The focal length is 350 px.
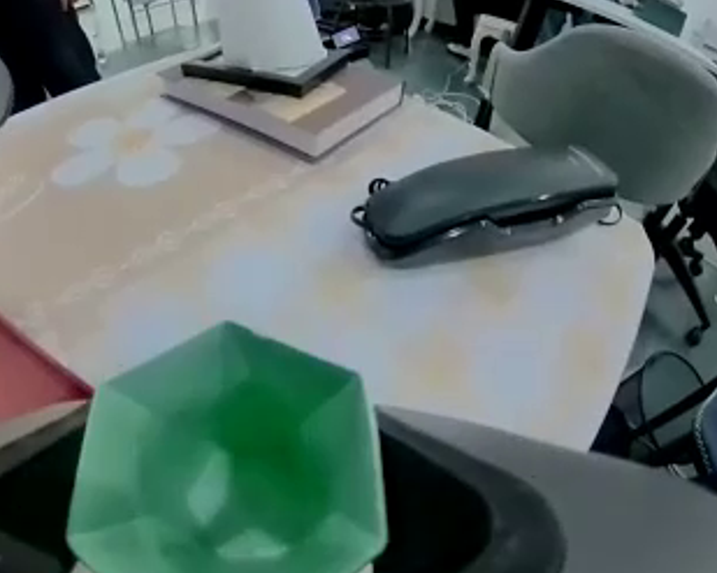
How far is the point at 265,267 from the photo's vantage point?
0.683 ft

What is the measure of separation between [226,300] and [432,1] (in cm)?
307.5

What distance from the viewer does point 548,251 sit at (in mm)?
253

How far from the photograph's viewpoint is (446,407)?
0.585 feet

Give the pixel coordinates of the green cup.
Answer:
[228, 490]

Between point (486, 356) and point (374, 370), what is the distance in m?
0.063

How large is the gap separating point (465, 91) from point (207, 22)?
2443 millimetres

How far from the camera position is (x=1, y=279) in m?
0.158

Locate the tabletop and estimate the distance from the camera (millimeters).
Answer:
[191,216], 222 millimeters

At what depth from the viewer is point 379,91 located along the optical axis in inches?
12.33

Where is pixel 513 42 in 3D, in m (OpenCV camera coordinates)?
(0.521, -0.696, 0.936)

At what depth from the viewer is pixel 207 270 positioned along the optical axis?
199mm

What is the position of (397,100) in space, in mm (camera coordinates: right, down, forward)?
(51, -191, 348)

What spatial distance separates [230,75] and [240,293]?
9.25 inches

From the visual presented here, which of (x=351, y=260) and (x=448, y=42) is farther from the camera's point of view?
(x=448, y=42)

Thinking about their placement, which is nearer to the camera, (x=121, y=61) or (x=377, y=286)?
(x=377, y=286)

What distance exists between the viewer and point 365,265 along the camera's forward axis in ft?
0.728

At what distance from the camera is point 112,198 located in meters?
0.220
